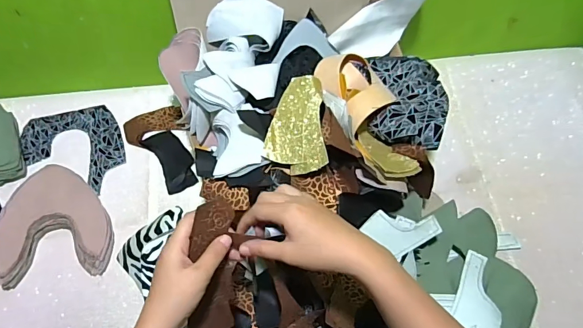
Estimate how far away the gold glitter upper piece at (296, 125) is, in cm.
52.4
